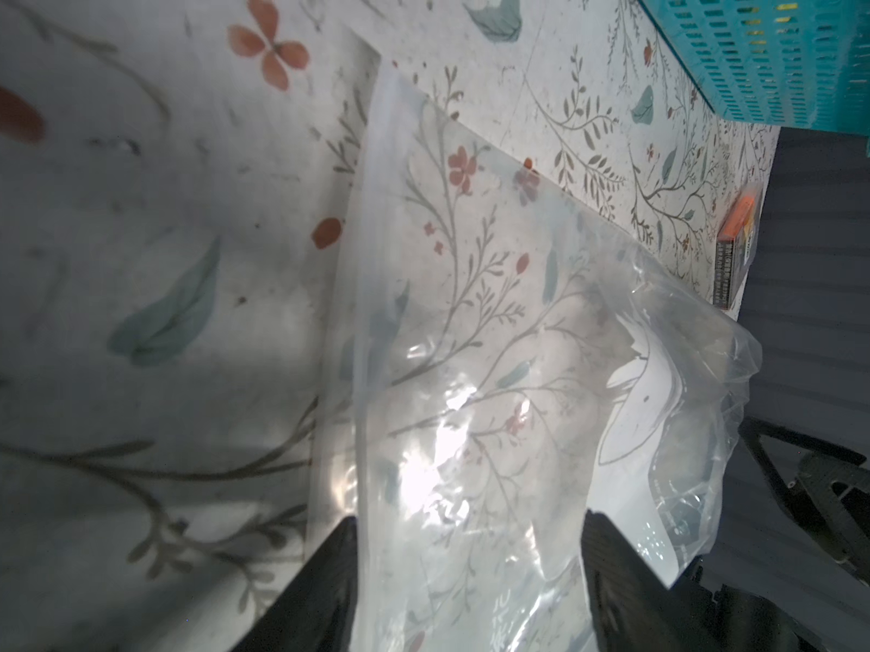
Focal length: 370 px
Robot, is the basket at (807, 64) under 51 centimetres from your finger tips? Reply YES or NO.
YES
